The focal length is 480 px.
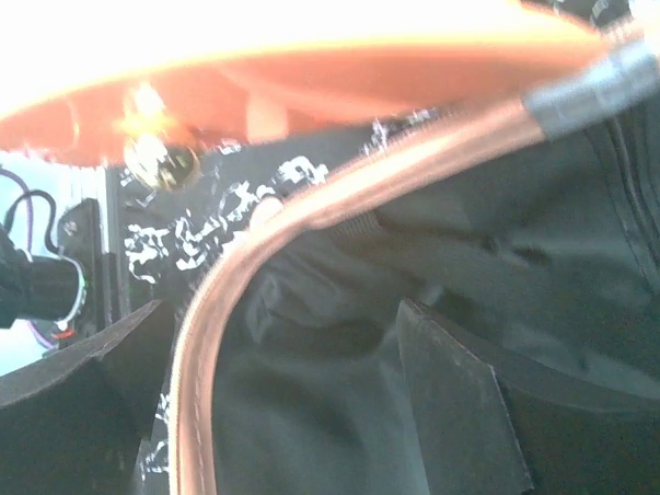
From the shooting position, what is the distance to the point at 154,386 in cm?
12.5

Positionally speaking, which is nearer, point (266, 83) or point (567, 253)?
point (266, 83)

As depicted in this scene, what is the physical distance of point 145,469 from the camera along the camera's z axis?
1.195 ft

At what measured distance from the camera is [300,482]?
229 millimetres

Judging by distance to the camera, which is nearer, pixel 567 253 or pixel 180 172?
pixel 180 172

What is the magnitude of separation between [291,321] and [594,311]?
0.129 meters

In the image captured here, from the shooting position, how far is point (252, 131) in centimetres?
13.8

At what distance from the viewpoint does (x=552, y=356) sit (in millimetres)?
208

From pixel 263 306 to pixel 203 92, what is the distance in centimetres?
11.9

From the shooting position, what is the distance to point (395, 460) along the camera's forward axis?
0.239 m

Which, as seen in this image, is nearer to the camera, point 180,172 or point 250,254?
point 180,172

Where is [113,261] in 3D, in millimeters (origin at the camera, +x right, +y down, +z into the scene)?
(-212, 13, 448)

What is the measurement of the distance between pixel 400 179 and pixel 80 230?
0.431 m

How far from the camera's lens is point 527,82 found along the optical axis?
0.110 meters

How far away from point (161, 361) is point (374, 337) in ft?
0.452

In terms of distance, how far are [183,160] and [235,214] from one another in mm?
232

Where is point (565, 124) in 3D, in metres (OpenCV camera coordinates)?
(0.071, -0.038, 0.150)

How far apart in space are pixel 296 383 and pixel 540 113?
0.162m

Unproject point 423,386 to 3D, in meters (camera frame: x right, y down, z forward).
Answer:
(0.023, 0.035, 0.123)

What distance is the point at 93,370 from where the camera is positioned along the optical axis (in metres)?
0.086

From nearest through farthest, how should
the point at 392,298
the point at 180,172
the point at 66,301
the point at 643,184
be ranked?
the point at 180,172 → the point at 643,184 → the point at 392,298 → the point at 66,301

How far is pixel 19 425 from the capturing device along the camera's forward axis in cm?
6.2

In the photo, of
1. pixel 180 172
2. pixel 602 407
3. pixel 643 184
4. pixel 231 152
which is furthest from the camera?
pixel 231 152
